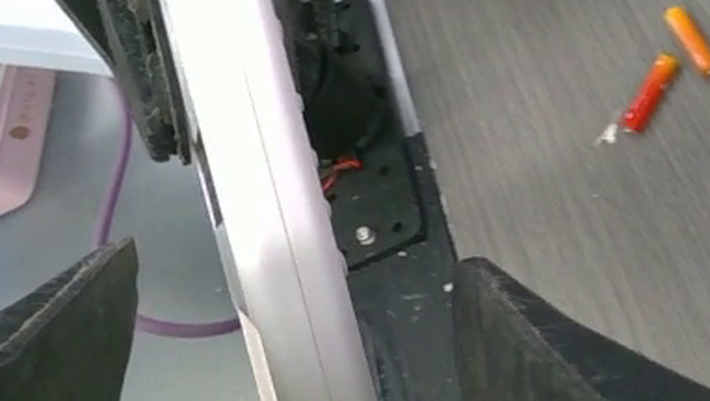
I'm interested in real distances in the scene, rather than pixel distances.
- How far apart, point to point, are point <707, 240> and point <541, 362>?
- About 31.7cm.
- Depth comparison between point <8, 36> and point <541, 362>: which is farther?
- Point <8, 36>.
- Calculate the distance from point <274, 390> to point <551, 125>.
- About 34.9cm.
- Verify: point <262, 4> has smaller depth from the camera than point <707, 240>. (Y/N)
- Y.
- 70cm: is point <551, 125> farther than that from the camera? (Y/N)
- N.
